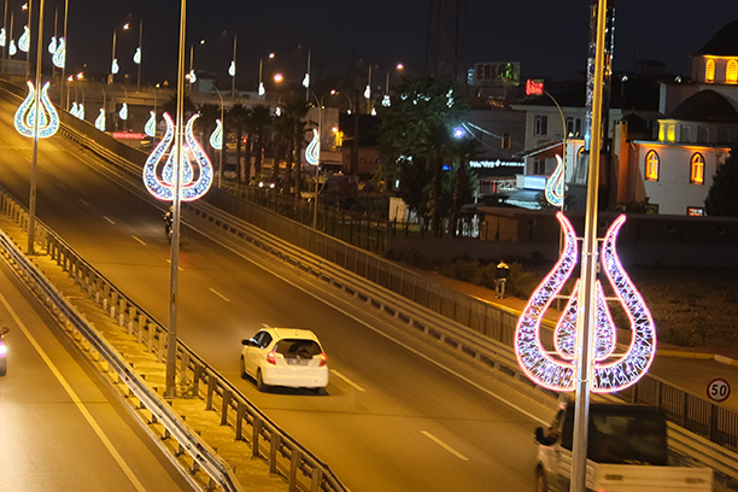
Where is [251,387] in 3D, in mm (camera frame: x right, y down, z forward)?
(-2887, 3488, 42322)

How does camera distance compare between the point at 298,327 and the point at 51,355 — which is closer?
the point at 51,355

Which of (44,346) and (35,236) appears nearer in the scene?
(44,346)

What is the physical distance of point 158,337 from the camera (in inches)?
1758

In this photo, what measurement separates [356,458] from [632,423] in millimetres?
6017

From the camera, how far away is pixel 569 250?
29.6m

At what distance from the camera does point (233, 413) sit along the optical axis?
3666cm

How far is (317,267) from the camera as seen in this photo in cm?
6537

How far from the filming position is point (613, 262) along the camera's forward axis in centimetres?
2940

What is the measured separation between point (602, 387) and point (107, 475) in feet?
38.0

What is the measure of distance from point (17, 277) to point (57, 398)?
18.6 metres

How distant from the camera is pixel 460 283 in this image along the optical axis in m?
70.4

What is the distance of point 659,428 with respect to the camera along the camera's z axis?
31.9 m

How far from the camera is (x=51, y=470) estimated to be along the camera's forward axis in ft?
103

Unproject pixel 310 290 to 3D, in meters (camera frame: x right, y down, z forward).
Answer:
(-2.09, 1.58, 61.66)

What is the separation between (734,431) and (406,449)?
9243 millimetres

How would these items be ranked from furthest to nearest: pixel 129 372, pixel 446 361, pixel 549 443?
pixel 446 361
pixel 129 372
pixel 549 443

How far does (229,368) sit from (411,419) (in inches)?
273

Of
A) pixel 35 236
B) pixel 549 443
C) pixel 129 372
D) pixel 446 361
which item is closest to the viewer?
pixel 549 443

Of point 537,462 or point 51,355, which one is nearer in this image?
point 537,462

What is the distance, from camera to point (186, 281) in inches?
2411

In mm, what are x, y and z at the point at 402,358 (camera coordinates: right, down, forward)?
(940, 3191, 48602)

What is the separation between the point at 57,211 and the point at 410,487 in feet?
162
